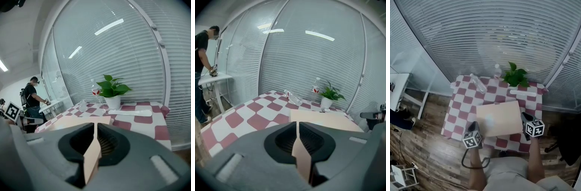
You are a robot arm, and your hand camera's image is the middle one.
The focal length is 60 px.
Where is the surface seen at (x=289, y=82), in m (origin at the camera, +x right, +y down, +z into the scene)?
(-0.014, -0.124, 0.554)

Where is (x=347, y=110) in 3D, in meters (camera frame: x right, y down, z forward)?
(0.630, 0.177, 0.432)

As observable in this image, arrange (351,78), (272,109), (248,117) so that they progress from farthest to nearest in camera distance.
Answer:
1. (351,78)
2. (272,109)
3. (248,117)

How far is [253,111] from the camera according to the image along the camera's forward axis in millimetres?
260

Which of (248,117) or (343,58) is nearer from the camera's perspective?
(248,117)

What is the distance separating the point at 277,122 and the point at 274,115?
1.86 inches

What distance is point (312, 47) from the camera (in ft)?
1.275

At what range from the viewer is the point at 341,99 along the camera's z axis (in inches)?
17.46

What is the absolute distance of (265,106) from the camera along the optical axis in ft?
1.055

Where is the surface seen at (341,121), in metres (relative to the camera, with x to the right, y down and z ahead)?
(0.236, 0.126, 0.186)

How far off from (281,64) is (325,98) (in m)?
0.508

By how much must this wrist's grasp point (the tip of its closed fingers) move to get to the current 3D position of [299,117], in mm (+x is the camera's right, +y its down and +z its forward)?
(7, 29, 91)

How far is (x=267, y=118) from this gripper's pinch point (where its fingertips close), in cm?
19.7

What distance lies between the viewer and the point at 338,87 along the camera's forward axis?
0.427 meters

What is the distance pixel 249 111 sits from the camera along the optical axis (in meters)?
0.255

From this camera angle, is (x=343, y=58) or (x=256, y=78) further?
(x=256, y=78)

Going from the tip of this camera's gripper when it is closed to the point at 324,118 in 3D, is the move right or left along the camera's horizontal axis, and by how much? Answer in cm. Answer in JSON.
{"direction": "right", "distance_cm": 11.7}

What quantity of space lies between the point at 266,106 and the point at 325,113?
1.077 feet

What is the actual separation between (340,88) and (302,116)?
514 mm

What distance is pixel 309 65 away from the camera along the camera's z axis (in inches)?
17.73

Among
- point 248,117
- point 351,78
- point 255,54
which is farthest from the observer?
point 255,54

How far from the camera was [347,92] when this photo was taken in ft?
1.320

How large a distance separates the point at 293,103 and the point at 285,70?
1.095 feet

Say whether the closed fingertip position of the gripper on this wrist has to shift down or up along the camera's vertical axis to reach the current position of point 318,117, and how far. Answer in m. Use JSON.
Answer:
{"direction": "down", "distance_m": 0.042}

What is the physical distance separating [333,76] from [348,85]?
0.640 feet

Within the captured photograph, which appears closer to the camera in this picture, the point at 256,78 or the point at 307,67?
the point at 307,67

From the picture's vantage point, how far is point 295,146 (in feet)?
0.334
